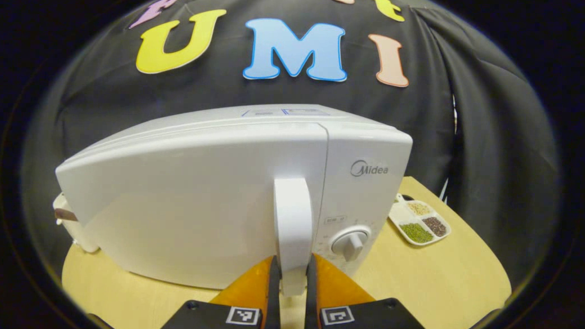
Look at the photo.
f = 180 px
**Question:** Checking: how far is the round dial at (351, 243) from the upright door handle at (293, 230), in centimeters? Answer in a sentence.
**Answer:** The straight-line distance between the round dial at (351, 243) and the upright door handle at (293, 230) is 8 cm.

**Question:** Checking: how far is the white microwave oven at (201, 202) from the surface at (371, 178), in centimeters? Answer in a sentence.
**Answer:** The straight-line distance between the white microwave oven at (201, 202) and the surface at (371, 178) is 13 cm.

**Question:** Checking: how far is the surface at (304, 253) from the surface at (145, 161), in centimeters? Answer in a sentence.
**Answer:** The straight-line distance between the surface at (304, 253) and the surface at (145, 161) is 14 cm.

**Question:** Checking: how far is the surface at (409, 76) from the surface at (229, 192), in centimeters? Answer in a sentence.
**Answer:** The straight-line distance between the surface at (409, 76) and the surface at (229, 192) is 90 cm.

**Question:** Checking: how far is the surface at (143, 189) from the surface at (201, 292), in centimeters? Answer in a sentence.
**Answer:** The straight-line distance between the surface at (143, 189) and the surface at (201, 292) is 21 cm.

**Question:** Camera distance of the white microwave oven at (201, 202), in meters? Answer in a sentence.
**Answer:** The camera sees the white microwave oven at (201, 202) at a depth of 0.12 m.

